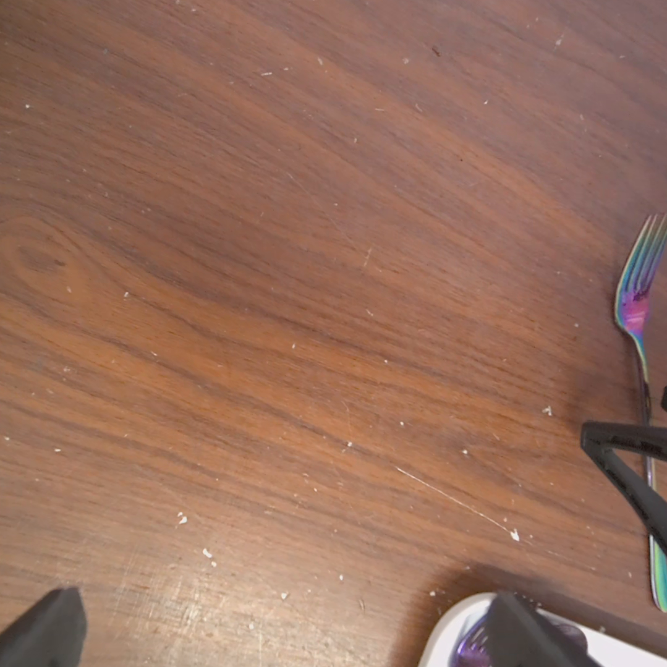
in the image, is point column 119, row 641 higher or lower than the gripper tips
Lower.
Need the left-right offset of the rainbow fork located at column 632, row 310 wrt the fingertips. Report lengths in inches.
8.8 in to the right.
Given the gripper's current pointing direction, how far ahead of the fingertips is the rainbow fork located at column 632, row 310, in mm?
~183 mm.
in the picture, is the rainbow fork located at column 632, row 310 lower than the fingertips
No.
